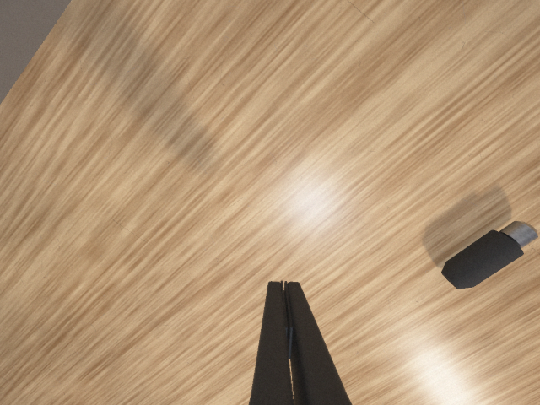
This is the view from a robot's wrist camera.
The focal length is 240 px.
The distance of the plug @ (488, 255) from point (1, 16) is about 390 mm.
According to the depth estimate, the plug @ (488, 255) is 139 mm from the camera.
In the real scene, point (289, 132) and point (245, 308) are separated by 128 mm, point to point.
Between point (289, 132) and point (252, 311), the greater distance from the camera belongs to point (252, 311).
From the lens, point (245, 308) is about 176 mm away.
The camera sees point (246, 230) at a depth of 162 mm.
